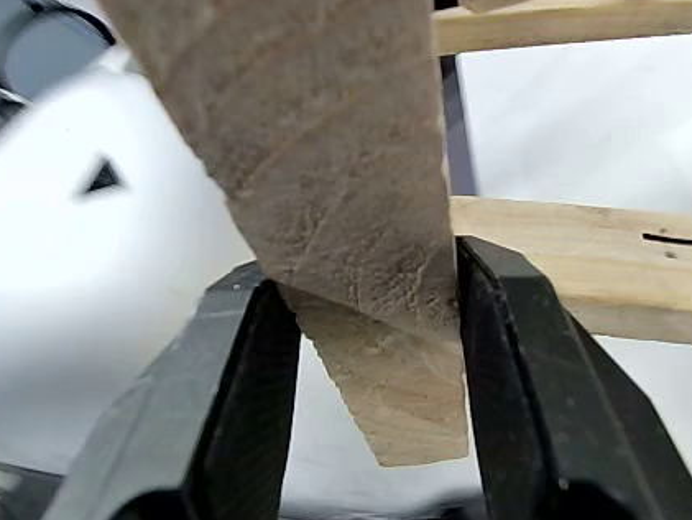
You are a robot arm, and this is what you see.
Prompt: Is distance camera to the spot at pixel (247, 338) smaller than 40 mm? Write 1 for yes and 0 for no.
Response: 0

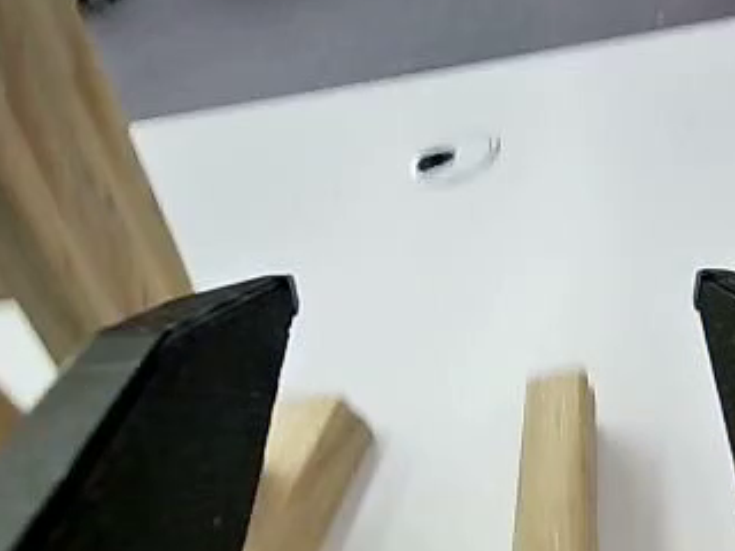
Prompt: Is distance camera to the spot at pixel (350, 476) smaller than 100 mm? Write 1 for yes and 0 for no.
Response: 0

